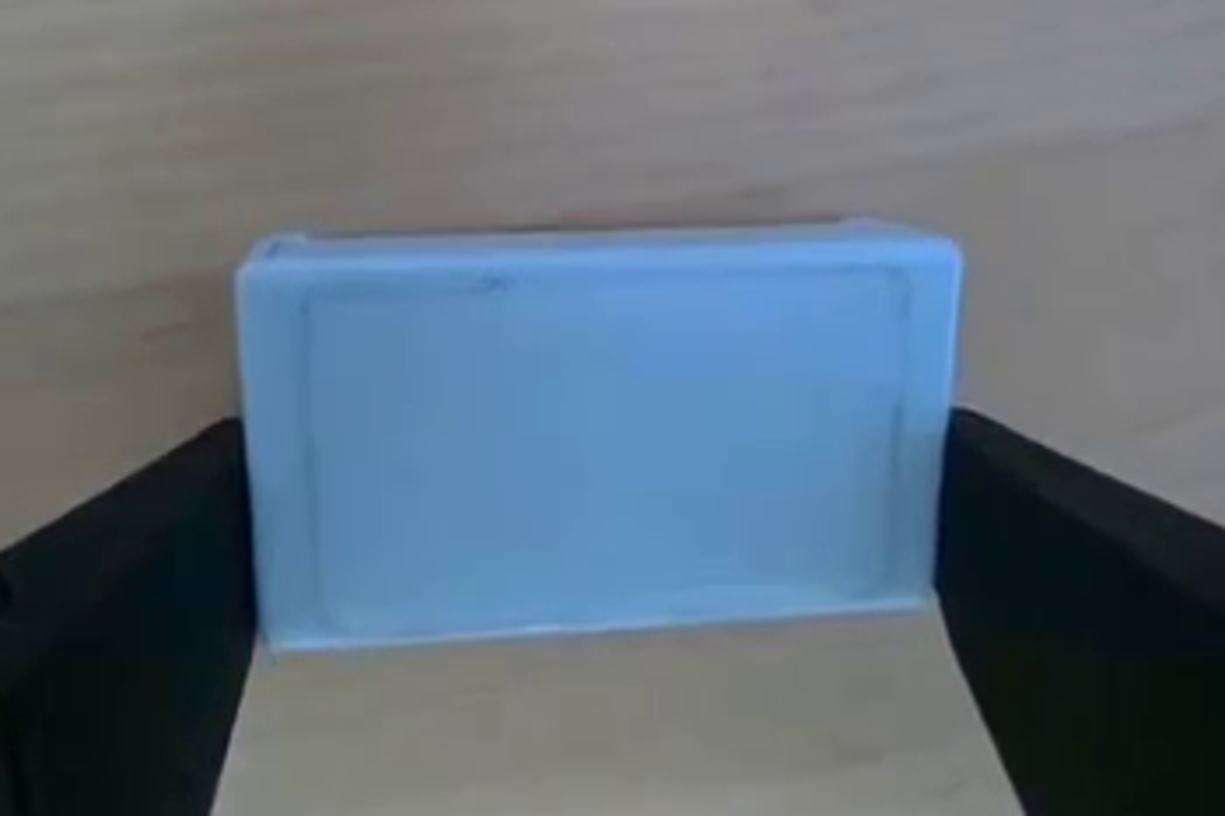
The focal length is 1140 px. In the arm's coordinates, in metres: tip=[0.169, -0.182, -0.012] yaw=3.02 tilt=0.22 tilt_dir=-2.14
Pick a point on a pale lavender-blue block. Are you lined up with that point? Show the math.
Pale lavender-blue block: at (589, 429)
Spot straight below the gripper: (607, 466)
Error right in the image ~ -0.004 m
Error up in the image ~ 0.008 m
Image right, in the arm's axes = (cos(yaw), sin(yaw)) = (cos(3.02), sin(3.02)) = (-0.993, 0.121)
Image up, in the arm's axes = (-sin(yaw), cos(yaw)) = (-0.121, -0.993)
Move = error right * image right + error up * image up = -0.004 * (-0.993, 0.121) + 0.008 * (-0.121, -0.993) = (0.003, -0.008) m
New position = tip + move = (0.169, -0.182) + (0.003, -0.008) = (0.172, -0.190) m
Distance to move = sqrt(0.003**2 + (-0.008)**2) = 0.009 m
Lined up (within 0.02 m)? 0.009 < 0.02, so yes
